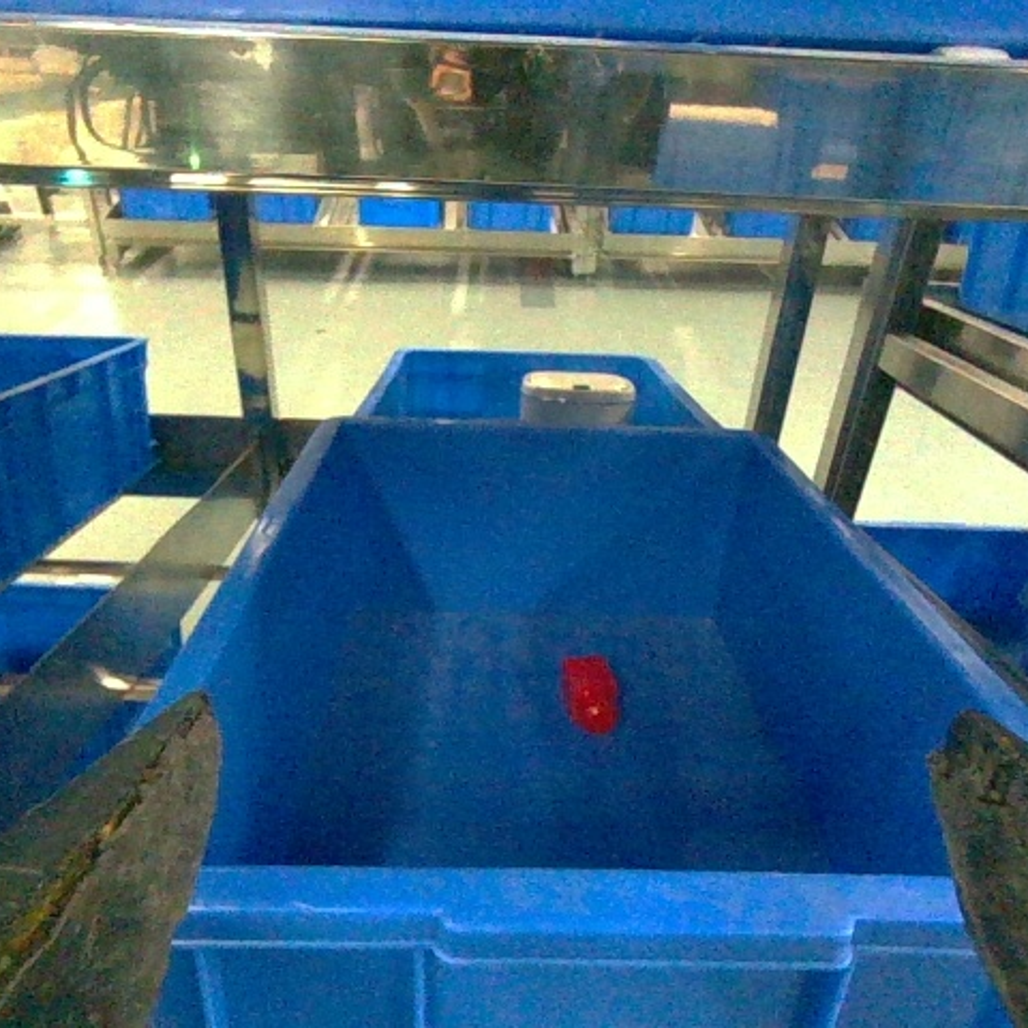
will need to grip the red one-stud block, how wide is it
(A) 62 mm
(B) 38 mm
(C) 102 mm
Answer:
B
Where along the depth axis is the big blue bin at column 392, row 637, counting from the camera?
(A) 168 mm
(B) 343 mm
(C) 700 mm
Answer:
C
